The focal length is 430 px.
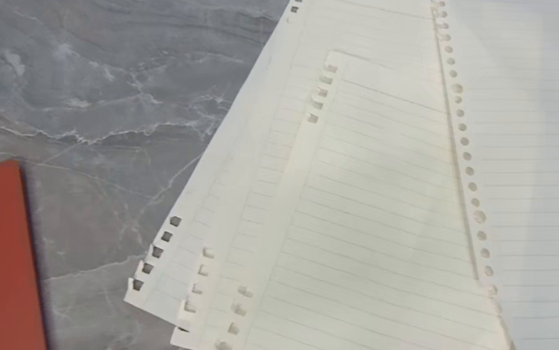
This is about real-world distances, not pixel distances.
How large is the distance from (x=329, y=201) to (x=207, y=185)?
74mm

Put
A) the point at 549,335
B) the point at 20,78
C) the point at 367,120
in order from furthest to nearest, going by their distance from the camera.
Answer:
the point at 20,78 → the point at 367,120 → the point at 549,335

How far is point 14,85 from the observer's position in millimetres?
328

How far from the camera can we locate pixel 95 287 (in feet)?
0.847

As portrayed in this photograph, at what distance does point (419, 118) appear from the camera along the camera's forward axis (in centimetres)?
26.5

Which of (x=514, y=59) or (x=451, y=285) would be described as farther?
(x=514, y=59)

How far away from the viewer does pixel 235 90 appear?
300mm

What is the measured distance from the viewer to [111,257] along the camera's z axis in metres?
0.264

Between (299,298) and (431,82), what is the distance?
0.511ft

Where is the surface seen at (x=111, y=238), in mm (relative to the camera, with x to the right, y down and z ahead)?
(-92, 36, 269)

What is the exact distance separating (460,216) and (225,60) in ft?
0.606

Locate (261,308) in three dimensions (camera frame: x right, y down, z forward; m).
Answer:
(-0.008, 0.068, 0.233)

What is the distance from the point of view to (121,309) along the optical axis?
0.250m

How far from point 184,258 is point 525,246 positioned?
0.636 ft

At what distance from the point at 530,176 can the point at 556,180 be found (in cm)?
1.7

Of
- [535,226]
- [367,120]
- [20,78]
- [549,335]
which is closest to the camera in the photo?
[549,335]

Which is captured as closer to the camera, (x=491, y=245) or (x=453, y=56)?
(x=491, y=245)

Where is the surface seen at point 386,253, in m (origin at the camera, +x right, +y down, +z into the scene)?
(0.062, 0.042, 0.233)

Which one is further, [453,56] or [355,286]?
[453,56]

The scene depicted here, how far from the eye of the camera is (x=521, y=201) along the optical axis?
0.756 feet

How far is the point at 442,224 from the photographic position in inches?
9.18

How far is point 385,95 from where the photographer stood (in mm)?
275

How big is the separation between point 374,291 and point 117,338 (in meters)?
0.139
